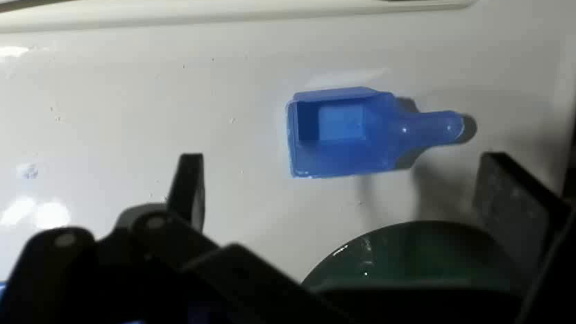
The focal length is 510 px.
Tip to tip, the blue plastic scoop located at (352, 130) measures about 138 mm.
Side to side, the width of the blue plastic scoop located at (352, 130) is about 61 mm.
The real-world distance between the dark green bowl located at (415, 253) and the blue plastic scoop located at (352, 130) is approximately 133 mm.
